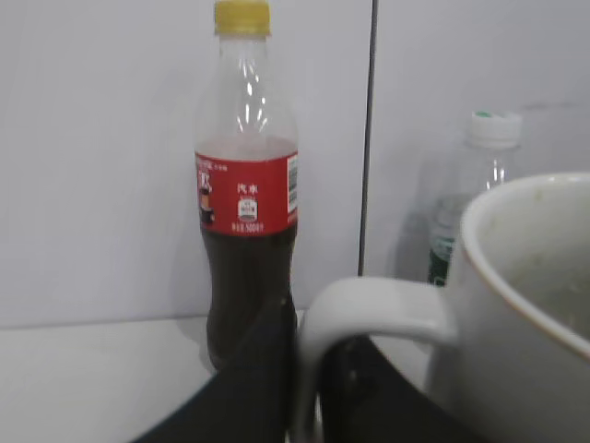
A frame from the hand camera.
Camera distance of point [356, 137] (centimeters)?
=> 34.4 centimeters
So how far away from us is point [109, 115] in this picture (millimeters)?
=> 315 millimeters
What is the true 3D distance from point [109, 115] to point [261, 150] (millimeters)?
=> 130 millimeters
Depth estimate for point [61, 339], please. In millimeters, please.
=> 348 millimeters
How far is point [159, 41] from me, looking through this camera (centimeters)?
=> 30.4 centimeters
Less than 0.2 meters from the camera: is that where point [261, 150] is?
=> no
